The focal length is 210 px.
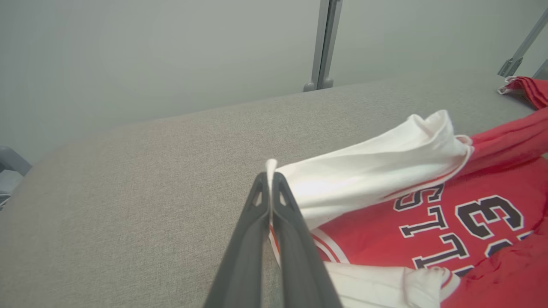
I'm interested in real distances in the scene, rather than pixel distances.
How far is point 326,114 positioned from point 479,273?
0.28m

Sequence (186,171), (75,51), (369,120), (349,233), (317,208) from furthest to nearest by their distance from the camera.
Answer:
(75,51), (369,120), (186,171), (349,233), (317,208)

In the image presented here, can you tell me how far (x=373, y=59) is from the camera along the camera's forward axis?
732 millimetres

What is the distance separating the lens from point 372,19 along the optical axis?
63.1 cm

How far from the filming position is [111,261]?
8.09 inches

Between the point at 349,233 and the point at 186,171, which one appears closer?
the point at 349,233

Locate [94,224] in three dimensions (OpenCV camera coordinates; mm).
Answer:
(-210, 70, 235)

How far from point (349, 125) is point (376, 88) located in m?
0.17

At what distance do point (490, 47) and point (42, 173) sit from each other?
4.787 ft

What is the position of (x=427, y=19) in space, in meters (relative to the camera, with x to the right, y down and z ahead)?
(0.508, -0.485, 0.676)

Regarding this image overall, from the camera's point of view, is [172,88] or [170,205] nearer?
[170,205]

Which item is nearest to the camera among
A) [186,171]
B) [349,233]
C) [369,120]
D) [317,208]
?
[317,208]

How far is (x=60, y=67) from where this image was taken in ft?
1.51

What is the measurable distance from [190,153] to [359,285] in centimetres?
26.4

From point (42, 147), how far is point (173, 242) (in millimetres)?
680

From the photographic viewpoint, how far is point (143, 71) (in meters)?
0.53

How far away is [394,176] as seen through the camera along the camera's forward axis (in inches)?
5.48

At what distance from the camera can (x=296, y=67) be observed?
2.159ft

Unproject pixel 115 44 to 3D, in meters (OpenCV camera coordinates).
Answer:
(-0.371, -0.278, 0.470)

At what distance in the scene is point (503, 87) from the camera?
41.1 cm

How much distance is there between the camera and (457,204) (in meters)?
0.23

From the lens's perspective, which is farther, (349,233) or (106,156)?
(106,156)

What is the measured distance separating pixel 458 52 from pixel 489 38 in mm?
145
